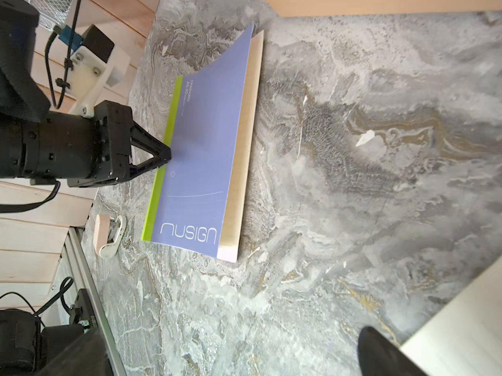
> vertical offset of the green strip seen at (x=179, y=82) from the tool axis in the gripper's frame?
Nudge it 5.5 centimeters up.
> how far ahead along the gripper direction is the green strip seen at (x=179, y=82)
Roughly 35.1 centimeters.
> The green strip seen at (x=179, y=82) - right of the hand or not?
no
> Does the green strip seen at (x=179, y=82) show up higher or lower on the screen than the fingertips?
In the image, the green strip seen at (x=179, y=82) appears higher than the fingertips.
